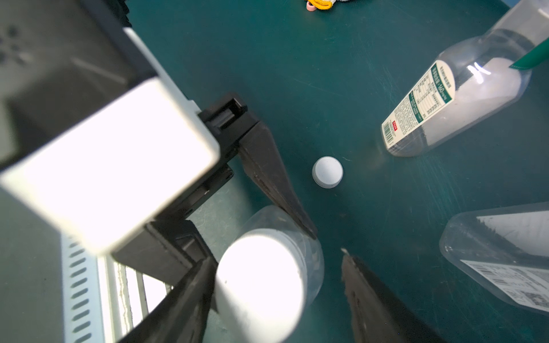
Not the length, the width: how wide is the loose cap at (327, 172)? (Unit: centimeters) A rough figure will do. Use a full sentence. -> To fit around the loose cap at (327, 172), the fingers should spread 4 centimeters.
